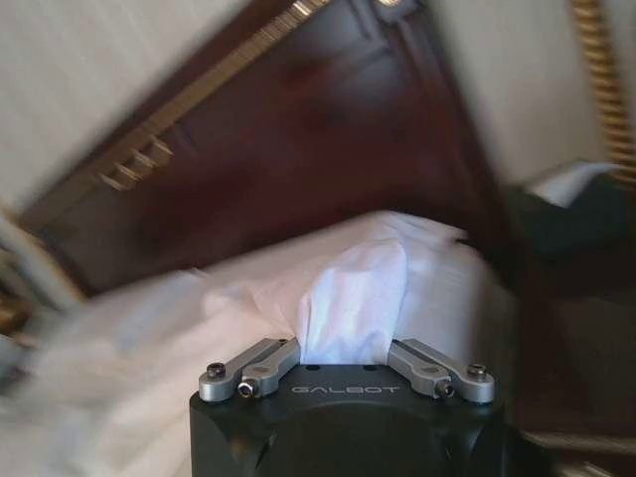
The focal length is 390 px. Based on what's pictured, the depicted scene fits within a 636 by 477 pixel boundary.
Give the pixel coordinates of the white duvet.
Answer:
(354,284)

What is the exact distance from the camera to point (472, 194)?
80.0 cm

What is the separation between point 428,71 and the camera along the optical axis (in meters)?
0.722

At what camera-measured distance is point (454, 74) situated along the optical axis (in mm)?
731

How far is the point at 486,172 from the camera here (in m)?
0.784

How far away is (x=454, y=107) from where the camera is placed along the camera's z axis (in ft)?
2.446

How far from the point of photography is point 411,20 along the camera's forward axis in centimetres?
69.2

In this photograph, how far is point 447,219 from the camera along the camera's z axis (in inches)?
33.13
